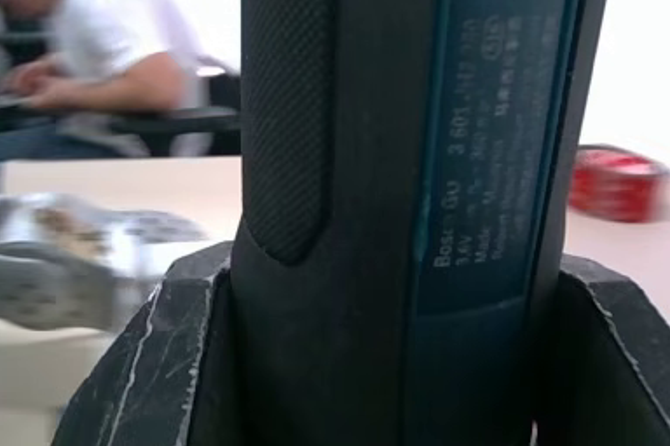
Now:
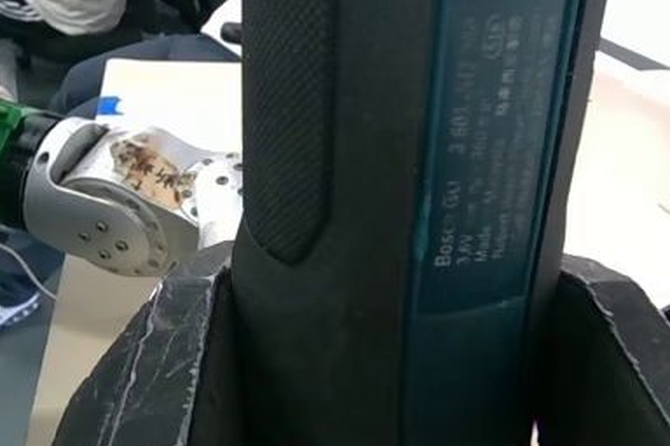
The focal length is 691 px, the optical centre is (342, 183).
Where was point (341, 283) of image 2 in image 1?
on the gripper
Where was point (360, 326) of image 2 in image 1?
on the gripper
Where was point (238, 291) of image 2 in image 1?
on the gripper
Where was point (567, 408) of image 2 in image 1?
on the gripper
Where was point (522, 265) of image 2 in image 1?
on the gripper
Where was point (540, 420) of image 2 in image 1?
on the gripper
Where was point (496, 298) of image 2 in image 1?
on the gripper
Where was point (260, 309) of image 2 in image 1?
on the gripper
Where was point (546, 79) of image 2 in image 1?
on the gripper
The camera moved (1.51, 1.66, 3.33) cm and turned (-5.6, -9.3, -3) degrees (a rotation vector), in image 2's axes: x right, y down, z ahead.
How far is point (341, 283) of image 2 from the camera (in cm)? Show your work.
In image 1: it moves with the camera, so can't triangulate
Depth ≈ 6.5 cm
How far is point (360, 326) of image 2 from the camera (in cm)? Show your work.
In image 1: it moves with the camera, so can't triangulate
Depth ≈ 6.6 cm
